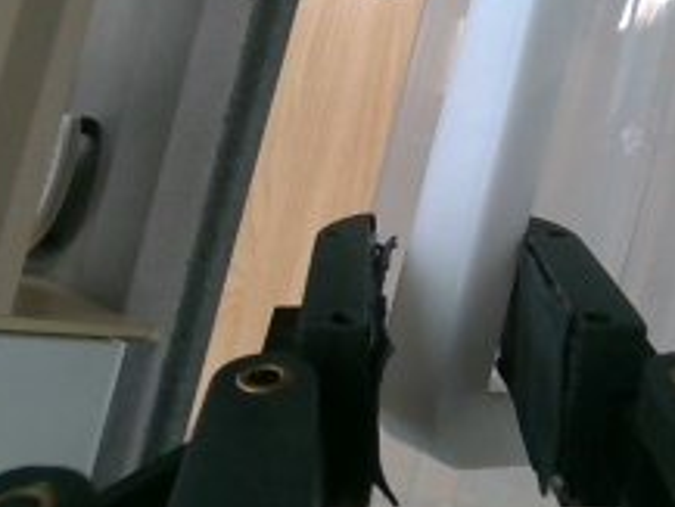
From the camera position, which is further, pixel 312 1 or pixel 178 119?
pixel 178 119

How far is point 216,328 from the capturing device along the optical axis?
1.689ft

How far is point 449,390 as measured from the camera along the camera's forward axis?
9.6 centimetres

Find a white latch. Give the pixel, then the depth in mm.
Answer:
[458, 247], 98 mm

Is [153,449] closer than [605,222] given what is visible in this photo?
No

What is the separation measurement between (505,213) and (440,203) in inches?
0.45

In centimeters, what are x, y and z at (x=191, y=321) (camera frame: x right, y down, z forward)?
(-31.9, 15.0, 150.9)

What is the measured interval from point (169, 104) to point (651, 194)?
1.54m

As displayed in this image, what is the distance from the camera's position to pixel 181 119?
165.4 centimetres

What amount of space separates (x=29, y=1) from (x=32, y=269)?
37.76 inches

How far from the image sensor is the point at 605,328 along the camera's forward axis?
7.6 cm

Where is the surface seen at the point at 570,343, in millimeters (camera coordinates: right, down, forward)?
(27, 11, 78)

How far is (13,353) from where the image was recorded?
1.36 meters

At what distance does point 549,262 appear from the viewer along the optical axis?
8.9 cm

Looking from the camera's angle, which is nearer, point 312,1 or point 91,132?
point 312,1

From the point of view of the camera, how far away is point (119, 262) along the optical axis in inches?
67.97

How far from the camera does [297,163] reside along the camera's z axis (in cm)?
48.7

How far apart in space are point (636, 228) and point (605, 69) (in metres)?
0.08
